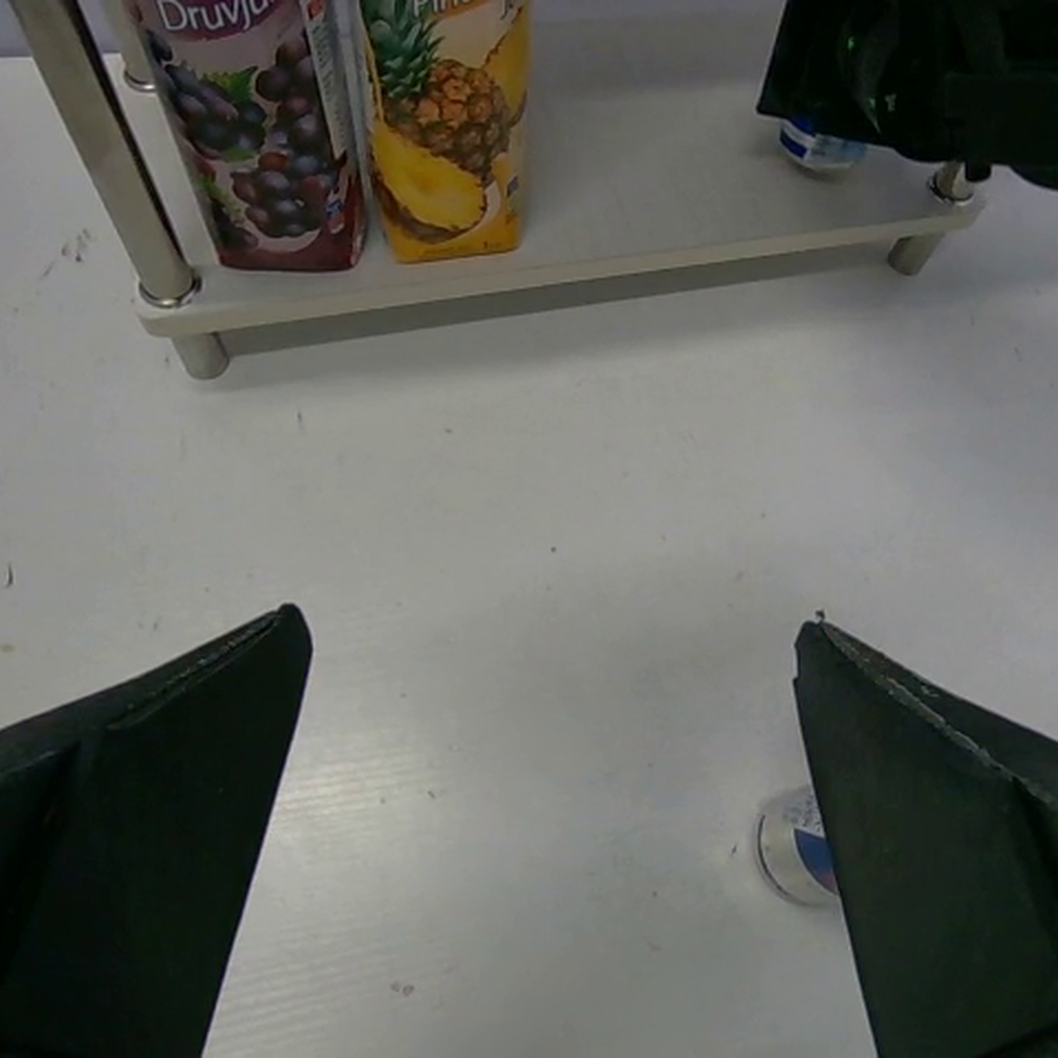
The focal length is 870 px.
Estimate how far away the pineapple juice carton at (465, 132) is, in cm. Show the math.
Actual size ≈ 7.0 cm
Edge pixels: (371, 132), (523, 132)
Apparent size = 523 − 371 = 152 px
Distance = focal length × actual size / apparent size = 870 × 7.0 / 152 = 40.1 cm
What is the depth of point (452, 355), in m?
0.513
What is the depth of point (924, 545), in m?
0.496
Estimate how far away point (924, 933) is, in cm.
9.4
